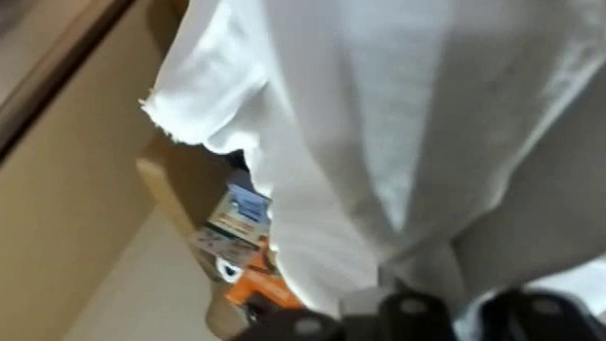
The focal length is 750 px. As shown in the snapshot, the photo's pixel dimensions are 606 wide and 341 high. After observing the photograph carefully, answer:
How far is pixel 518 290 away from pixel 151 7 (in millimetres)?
2325

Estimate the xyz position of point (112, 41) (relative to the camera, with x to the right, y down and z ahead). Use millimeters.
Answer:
(-558, -376, 2232)

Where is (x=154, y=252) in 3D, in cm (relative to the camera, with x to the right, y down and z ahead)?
(-49.6, 27.4, 251.1)

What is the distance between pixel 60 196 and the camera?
2.19m

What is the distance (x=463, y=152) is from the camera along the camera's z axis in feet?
0.46

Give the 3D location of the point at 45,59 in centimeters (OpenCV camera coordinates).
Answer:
(-73.3, -31.6, 216.7)

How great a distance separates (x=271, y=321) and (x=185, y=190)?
204.8 cm

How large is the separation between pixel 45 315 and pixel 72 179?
16.91 inches

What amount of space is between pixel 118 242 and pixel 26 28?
717 millimetres

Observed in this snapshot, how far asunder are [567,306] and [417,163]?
37 millimetres

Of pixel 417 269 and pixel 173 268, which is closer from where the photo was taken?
pixel 417 269

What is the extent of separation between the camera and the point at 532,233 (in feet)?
0.48

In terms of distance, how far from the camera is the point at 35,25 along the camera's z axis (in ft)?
7.49

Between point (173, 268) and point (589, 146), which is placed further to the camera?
point (173, 268)

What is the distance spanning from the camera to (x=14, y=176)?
204.2 centimetres

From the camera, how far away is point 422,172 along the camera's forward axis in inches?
5.57

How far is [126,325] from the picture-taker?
2369mm

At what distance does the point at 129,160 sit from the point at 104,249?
0.29 m

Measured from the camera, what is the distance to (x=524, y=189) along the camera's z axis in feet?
0.48

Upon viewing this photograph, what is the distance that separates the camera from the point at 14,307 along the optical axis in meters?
2.16
